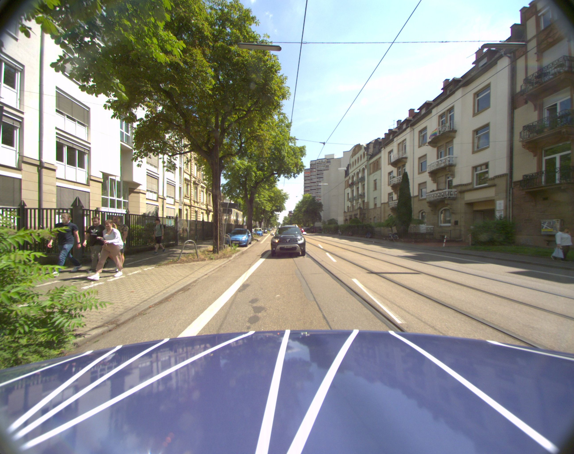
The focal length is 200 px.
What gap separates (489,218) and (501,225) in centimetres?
581

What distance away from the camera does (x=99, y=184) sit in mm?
14880

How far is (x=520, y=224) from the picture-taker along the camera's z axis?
15538mm

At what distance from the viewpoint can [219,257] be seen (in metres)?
10.3

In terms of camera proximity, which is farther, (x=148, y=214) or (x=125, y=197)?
(x=148, y=214)

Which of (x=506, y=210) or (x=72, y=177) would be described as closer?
(x=72, y=177)

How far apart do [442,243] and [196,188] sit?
33.8 metres

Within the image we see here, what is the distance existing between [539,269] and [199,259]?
14.8 m

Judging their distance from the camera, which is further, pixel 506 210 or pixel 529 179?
pixel 506 210

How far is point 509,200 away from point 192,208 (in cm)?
3575

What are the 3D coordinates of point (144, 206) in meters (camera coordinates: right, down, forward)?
(-14.23, -2.21, 19.96)

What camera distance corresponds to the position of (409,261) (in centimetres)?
942

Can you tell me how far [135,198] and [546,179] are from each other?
115ft

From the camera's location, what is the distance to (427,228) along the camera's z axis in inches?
937

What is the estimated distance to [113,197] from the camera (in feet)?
62.9

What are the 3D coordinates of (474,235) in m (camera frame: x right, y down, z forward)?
(14.73, 0.52, 15.90)

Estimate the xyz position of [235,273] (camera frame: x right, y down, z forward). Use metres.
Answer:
(-1.95, 1.64, 7.43)

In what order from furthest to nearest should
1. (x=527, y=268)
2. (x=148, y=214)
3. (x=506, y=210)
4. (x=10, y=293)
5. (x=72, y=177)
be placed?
1. (x=148, y=214)
2. (x=506, y=210)
3. (x=72, y=177)
4. (x=527, y=268)
5. (x=10, y=293)

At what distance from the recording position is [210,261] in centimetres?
941

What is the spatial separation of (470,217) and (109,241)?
27138 millimetres

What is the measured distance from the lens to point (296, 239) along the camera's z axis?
408 inches

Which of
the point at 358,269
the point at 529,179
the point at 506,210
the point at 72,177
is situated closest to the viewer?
the point at 358,269

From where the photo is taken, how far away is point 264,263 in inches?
369
